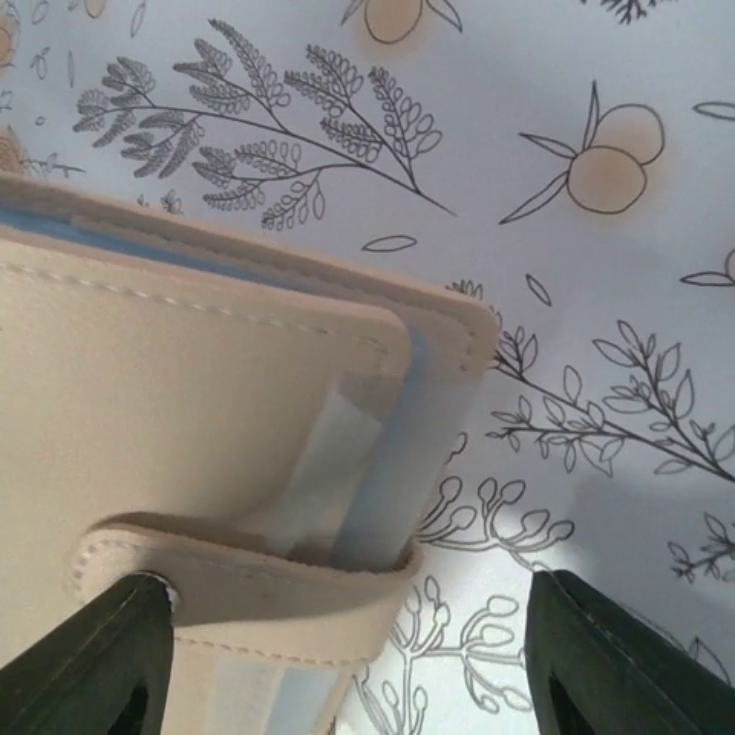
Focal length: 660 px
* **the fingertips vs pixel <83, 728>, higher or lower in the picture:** higher
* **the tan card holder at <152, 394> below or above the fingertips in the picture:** above
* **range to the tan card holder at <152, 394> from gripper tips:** 43 millimeters
